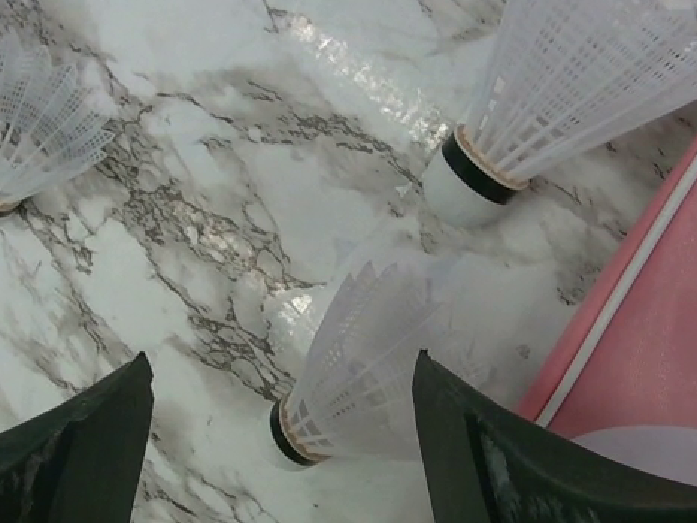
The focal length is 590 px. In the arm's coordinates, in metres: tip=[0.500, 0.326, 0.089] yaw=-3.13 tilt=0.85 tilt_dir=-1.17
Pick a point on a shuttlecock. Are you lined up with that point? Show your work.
Shuttlecock: pixel (24, 133)
Where the gripper would land if it went straight down: (354, 333)
Gap right in the image ≈ -0.145 m
Gap up in the image ≈ 0.079 m
Image right, in the arm's axes = (cos(yaw), sin(yaw)) = (cos(-3.13), sin(-3.13)) = (-1.000, -0.012)
Image up, in the arm's axes = (-sin(yaw), cos(yaw)) = (0.012, -1.000)
Move = gap right × image right + gap up × image up = -0.145 × (-1.000, -0.012) + 0.079 × (0.012, -1.000) = (0.146, -0.077) m
Goal = tip + move = (0.500, 0.326) + (0.146, -0.077) = (0.646, 0.249) m
Length of the move = √(0.146² + (-0.077)²) = 0.165 m
Lined up (within 0.02 m)? 0.165 ≥ 0.02, so no
